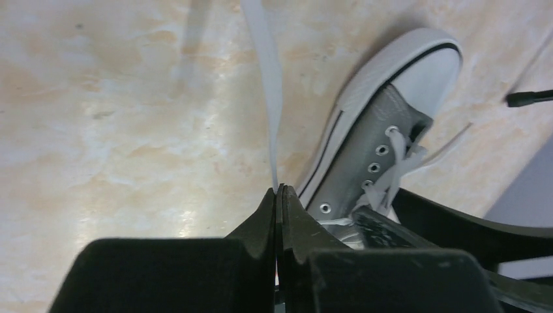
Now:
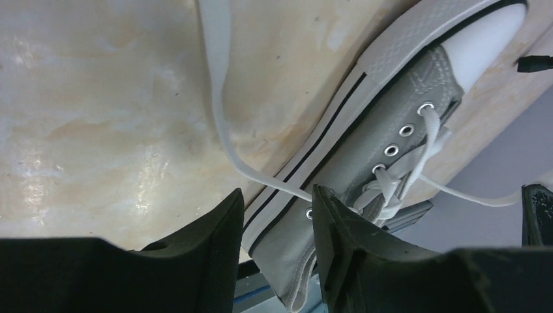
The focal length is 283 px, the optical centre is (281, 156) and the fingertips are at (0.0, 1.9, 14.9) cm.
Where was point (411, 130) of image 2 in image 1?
[386, 150]
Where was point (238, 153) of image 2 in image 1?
[253, 175]
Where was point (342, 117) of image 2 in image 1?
[332, 144]
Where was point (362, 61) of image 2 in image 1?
[339, 102]
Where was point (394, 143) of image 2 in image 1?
[375, 162]
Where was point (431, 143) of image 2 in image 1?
[399, 156]
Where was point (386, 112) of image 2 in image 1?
[361, 137]
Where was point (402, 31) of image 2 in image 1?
[363, 77]
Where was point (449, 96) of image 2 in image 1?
[410, 120]
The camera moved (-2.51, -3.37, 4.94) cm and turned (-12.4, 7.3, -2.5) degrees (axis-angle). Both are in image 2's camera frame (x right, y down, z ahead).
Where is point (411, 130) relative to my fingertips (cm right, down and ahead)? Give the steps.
In image 1: (386, 150)
Lens distortion: small
Without the rotation = (386, 150) rotated by (12.4, -7.3, 2.5) degrees = (350, 93)
Shift in x = 350 - 411 = -61 px
Pixels from centre = 350 - 281 = 69 px
Depth = (focal length × move right - pixels from centre × move ahead) / shift = (283 × (-2.51) - 69 × 4.94) / (-61) = (-710.33 - 340.86) / (-61) = -1051.19 / (-61) = 17.2 cm
Right of the camera = (x - centre x) × depth / focal length = (411 - 281) × 17.2 / 283 = 7.9 cm
Down from the camera = (y - centre y) × depth / focal length = (130 - 156) × 17.2 / 283 = -1.6 cm
Offset = (right, down, depth) - fingertips = (7.9, -1.6, 17.2) - (0.0, 1.9, 14.9) = (7.9, -3.5, 2.3) cm
If I closed now, would that point be between the fingertips? no
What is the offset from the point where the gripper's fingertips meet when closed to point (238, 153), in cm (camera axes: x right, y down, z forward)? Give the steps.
In image 1: (253, 175)
Lens distortion: small
Without the rotation = (253, 175) rotated by (12.4, -7.3, 2.5) degrees = (216, 111)
Shift in y = 111 - 153 = -42 px
Pixels from centre = 111 - 156 = -45 px
Depth = (focal length × move down - pixels from centre × move ahead) / shift = (283 × (-3.37) - (-45) × 4.94) / (-42) = (-953.71 - (-222.3)) / (-42) = -731.41 / (-42) = 17.4 cm
Right of the camera = (x - centre x) × depth / focal length = (238 - 281) × 17.4 / 283 = -2.6 cm
Down from the camera = (y - centre y) × depth / focal length = (153 - 156) × 17.4 / 283 = -0.2 cm
Offset = (right, down, depth) - fingertips = (-2.6, -0.2, 17.4) - (0.0, 1.9, 14.9) = (-2.6, -2.1, 2.5) cm
If I closed now, would that point be between the fingertips? no
